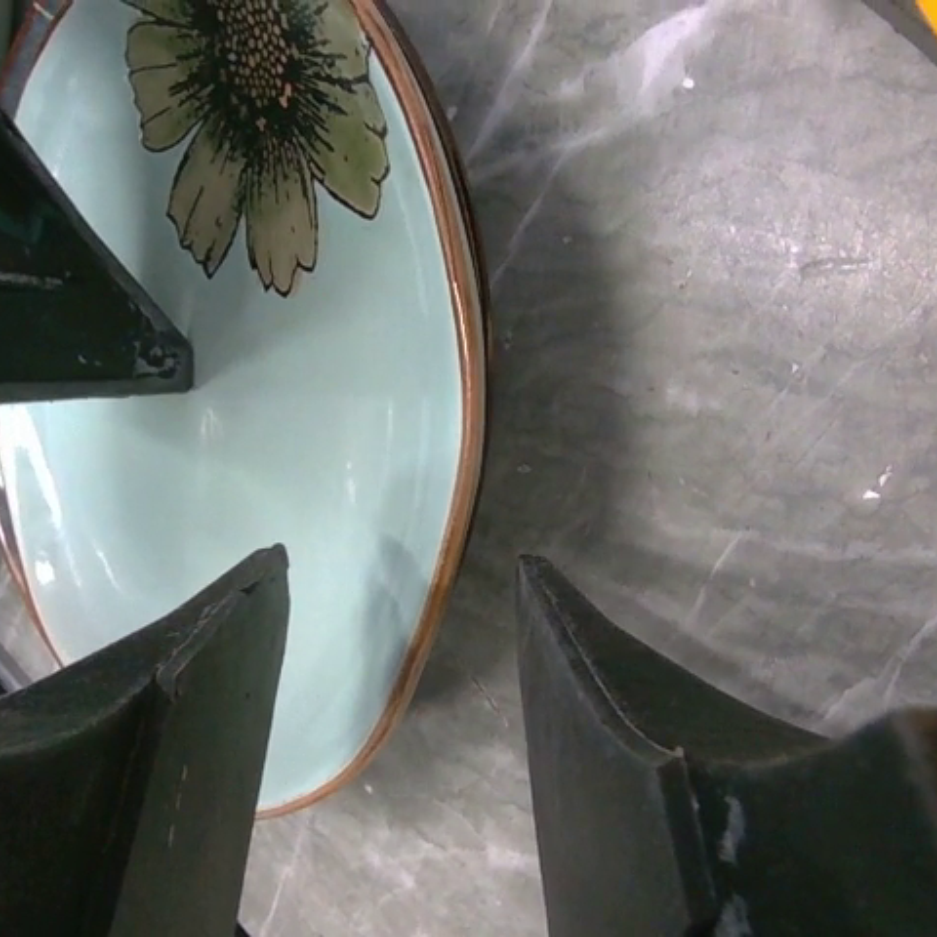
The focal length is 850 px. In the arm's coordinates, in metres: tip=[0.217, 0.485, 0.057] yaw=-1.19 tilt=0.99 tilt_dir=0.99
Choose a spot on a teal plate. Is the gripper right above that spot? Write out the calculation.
Teal plate: pixel (229, 122)
Spot straight below the gripper: (435, 561)
Offset right in the picture ≈ -0.063 m
Offset up in the picture ≈ 0.090 m
Picture right, in the arm's axes = (cos(yaw), sin(yaw)) = (cos(-1.19), sin(-1.19)) = (0.372, -0.928)
Picture up, in the arm's axes = (-sin(yaw), cos(yaw)) = (0.928, 0.372)
Move = offset right * picture right + offset up * picture up = -0.063 * (0.372, -0.928) + 0.090 * (0.928, 0.372) = (0.060, 0.092) m
Target = tip + move = (0.217, 0.485) + (0.060, 0.092) = (0.277, 0.577) m
Length of the move = sqrt(0.060^2 + 0.092^2) = 0.110 m
Lined up (within 0.02 m)? 0.110 >= 0.02, so no
